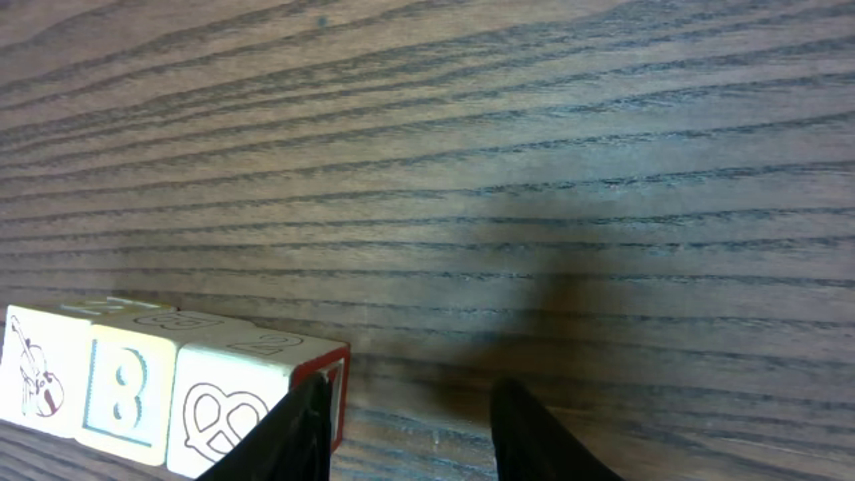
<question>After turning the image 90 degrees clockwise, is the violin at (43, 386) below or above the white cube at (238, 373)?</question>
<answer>above</answer>
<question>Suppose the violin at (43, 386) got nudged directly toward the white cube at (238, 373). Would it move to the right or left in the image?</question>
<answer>right</answer>
